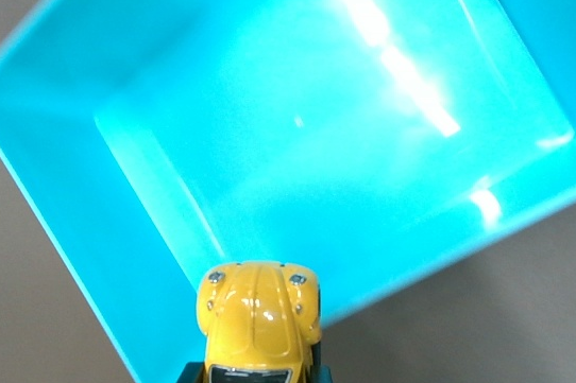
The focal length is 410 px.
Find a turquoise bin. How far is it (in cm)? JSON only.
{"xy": [360, 135], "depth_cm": 29.7}
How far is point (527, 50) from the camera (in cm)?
25.8
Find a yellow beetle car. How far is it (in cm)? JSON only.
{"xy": [256, 308], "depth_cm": 14.7}
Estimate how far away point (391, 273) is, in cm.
23.8
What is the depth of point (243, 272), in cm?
15.8
